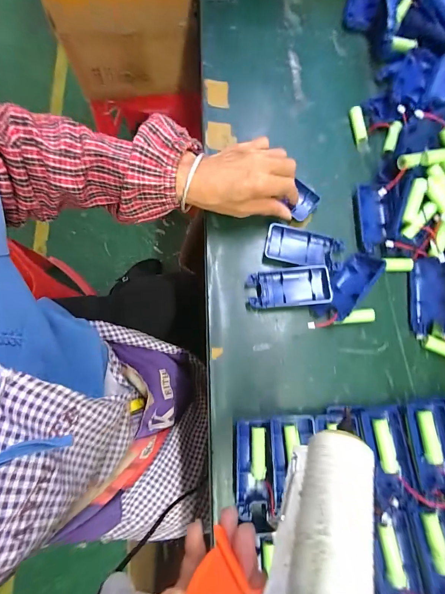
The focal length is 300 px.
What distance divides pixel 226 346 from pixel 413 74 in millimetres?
453

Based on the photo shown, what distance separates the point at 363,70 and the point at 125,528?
0.766 m

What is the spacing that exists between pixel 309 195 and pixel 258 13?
31.3 cm

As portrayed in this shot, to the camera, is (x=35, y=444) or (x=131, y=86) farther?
(x=131, y=86)

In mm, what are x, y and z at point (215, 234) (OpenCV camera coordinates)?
(-9, -78, 381)

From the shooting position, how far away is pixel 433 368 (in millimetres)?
338

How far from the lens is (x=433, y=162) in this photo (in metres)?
0.344

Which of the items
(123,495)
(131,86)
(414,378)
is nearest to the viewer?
(414,378)

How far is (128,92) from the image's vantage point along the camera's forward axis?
2.397ft

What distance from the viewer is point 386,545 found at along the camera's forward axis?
0.272 metres

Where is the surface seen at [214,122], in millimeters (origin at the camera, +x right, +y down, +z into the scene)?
(-10, -238, 423)

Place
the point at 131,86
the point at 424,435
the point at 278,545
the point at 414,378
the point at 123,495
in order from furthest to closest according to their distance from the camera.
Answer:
1. the point at 131,86
2. the point at 123,495
3. the point at 414,378
4. the point at 424,435
5. the point at 278,545

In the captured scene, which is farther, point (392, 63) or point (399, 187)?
point (392, 63)

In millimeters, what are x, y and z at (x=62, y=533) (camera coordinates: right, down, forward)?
(-214, 318, 386)

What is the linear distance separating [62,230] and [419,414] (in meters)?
1.192

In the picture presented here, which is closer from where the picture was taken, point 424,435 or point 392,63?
point 424,435

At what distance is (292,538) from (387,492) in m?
0.192

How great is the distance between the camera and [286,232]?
1.218 ft

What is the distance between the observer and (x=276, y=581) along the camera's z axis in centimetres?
14.5

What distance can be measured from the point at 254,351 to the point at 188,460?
0.287 meters

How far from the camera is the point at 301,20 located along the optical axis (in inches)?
18.56

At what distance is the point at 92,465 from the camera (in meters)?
0.329

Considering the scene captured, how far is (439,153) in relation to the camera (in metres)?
0.345
